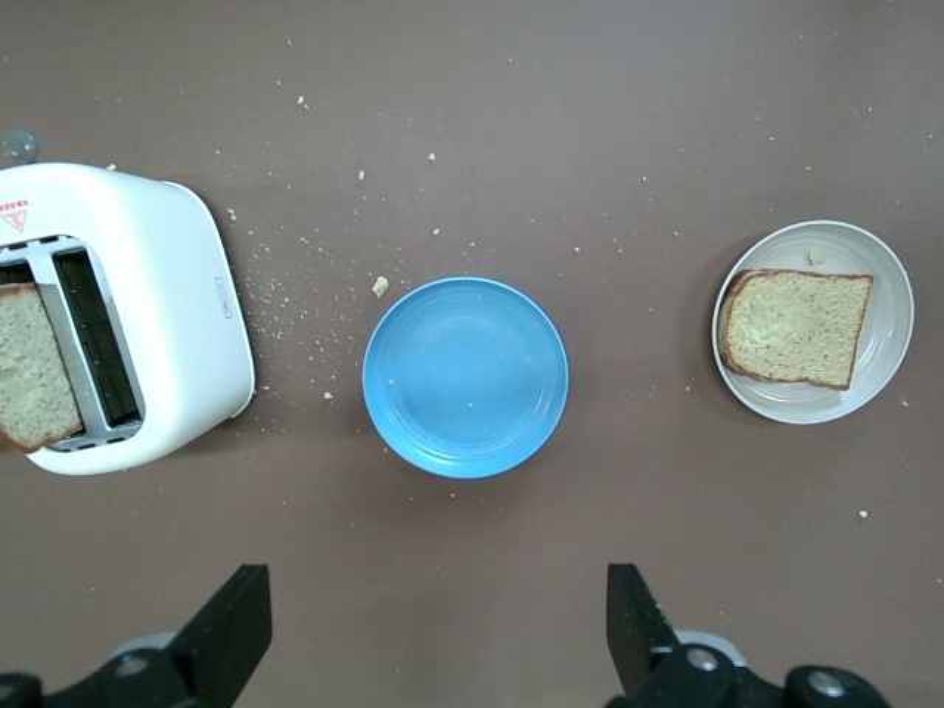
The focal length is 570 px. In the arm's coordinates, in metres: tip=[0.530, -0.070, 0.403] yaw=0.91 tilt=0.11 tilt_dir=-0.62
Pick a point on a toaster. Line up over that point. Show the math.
Toaster: pixel (123, 254)
Spot straight below the gripper: (464, 342)
Gap right in the picture ≈ -0.231 m
Gap up in the picture ≈ 0.092 m
Picture right, in the arm's axes = (cos(yaw), sin(yaw)) = (cos(0.91), sin(0.91)) = (0.614, 0.790)
Picture up, in the arm's axes = (-sin(yaw), cos(yaw)) = (-0.790, 0.614)
Move = gap right × picture right + gap up × picture up = -0.231 × (0.614, 0.790) + 0.092 × (-0.790, 0.614) = (-0.215, -0.126) m
Target = tip + move = (0.530, -0.070) + (-0.215, -0.126) = (0.315, -0.196) m
Length of the move = √((-0.215)² + (-0.126)²) = 0.249 m
Already lined up (within 0.02 m)? 0.249 ≥ 0.02, so no
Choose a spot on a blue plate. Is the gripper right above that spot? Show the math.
Blue plate: pixel (463, 360)
Spot straight below the gripper: (464, 342)
Gap right in the picture ≈ -0.001 m
Gap up in the picture ≈ -0.018 m
Picture right, in the arm's axes = (cos(yaw), sin(yaw)) = (cos(0.91), sin(0.91)) = (0.614, 0.790)
Picture up, in the arm's axes = (-sin(yaw), cos(yaw)) = (-0.790, 0.614)
Move = gap right × picture right + gap up × picture up = -0.001 × (0.614, 0.790) + (-0.018) × (-0.790, 0.614) = (0.014, -0.012) m
Target = tip + move = (0.530, -0.070) + (0.014, -0.012) = (0.544, -0.082) m
Length of the move = √(0.014² + (-0.012)²) = 0.018 m
Lined up (within 0.02 m)? 0.018 < 0.02, so yes
